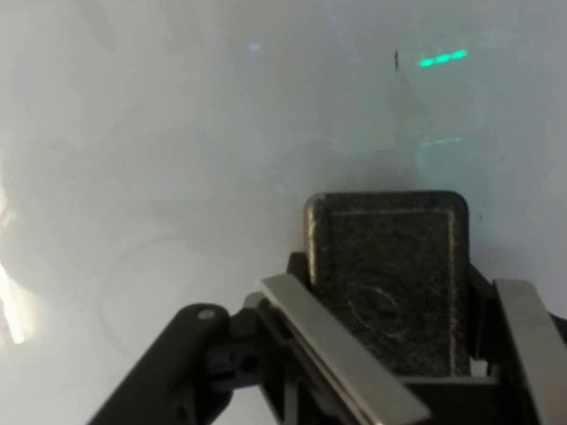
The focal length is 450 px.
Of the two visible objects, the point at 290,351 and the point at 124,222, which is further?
the point at 124,222

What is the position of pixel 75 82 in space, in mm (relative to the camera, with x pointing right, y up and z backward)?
(-82, 51, -179)

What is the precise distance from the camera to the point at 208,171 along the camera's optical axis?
0.18 m

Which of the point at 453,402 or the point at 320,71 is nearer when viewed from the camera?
the point at 453,402

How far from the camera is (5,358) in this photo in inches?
7.76

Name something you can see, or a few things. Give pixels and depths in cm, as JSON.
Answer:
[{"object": "dark eraser", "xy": [390, 249], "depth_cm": 14.2}]

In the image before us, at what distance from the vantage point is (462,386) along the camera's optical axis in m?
0.09

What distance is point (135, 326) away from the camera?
0.635ft

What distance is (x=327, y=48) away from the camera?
0.17 metres

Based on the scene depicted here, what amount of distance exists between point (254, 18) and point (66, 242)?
119 mm

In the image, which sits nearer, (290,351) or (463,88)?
(290,351)

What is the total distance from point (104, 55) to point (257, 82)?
0.06 meters

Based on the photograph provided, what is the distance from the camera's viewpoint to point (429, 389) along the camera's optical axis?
8.8 cm

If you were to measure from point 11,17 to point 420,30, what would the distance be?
0.520 ft

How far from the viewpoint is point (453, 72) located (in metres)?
0.18

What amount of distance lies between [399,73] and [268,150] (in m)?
0.06

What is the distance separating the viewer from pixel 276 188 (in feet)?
0.61

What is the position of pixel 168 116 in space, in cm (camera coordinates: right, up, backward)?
(-4.6, 3.9, -18.1)
